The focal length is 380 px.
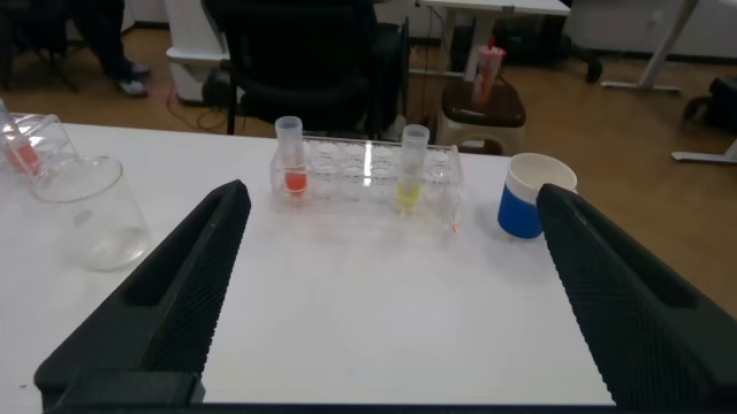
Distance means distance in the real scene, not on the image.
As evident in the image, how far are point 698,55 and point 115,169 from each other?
165.70 inches

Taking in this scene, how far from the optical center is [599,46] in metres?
3.046

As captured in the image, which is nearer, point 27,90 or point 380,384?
point 380,384

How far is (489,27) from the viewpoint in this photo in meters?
1.548

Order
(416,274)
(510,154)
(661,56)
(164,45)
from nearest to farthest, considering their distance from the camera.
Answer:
(416,274)
(510,154)
(661,56)
(164,45)

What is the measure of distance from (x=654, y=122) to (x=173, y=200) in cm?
274.1

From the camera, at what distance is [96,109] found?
82.08 inches

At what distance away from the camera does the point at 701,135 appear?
216.9 cm

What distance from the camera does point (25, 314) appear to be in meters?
0.374

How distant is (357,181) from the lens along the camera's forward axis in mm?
487

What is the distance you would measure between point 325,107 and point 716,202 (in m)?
1.853

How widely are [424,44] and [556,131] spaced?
1.505m

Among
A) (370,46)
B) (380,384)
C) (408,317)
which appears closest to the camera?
(380,384)

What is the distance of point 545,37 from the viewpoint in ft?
9.141

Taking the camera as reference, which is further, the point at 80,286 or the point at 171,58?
the point at 171,58

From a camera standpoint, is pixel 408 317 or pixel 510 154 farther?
pixel 510 154

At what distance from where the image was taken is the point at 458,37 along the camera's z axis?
8.559 ft

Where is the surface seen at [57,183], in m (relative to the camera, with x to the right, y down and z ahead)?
(-0.311, -0.028, 0.373)

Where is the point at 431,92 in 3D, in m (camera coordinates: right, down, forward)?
(0.430, -0.776, 2.441)

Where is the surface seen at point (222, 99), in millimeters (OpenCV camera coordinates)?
(-807, -632, 2108)

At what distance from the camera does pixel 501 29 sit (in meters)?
2.854

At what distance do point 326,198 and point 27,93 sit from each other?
2653 mm

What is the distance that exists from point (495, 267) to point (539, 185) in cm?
11.1
